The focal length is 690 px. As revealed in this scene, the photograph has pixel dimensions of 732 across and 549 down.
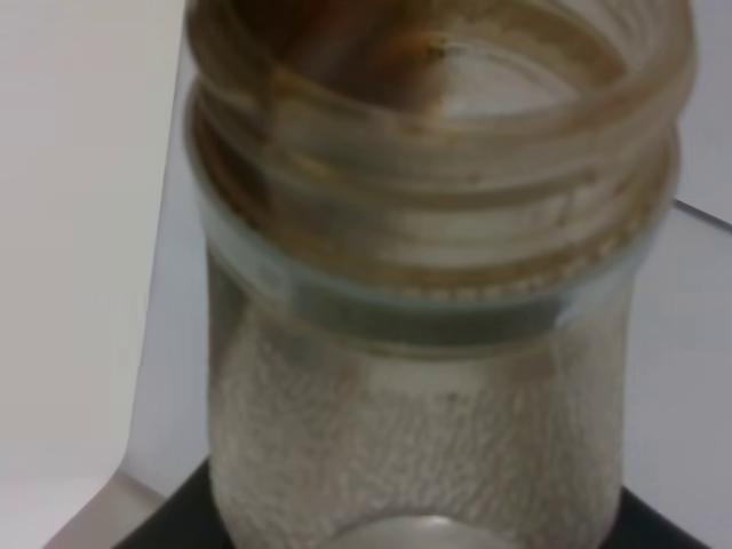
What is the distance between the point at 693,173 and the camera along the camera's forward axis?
263 millimetres

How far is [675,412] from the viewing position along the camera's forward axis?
0.29 metres

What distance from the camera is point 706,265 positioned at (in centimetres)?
26.7

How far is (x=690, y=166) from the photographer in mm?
264

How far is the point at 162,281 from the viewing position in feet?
1.26

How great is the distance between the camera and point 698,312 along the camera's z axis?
0.898 ft
